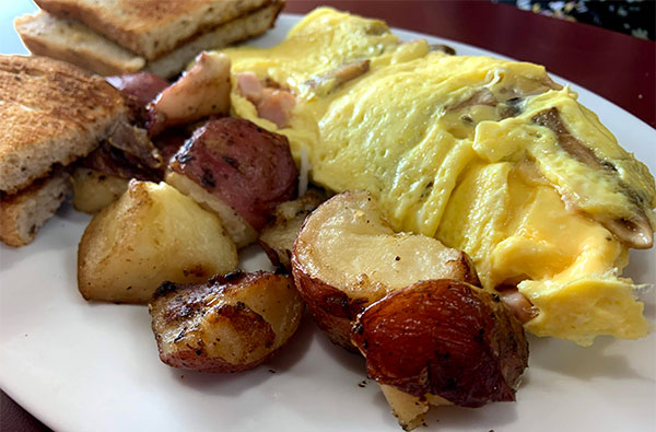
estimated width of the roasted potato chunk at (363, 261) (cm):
4.5
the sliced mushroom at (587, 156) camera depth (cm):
25.3
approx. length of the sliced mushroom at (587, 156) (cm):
4.5
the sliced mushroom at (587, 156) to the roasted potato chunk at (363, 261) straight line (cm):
7.0
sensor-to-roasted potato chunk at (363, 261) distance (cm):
24.1
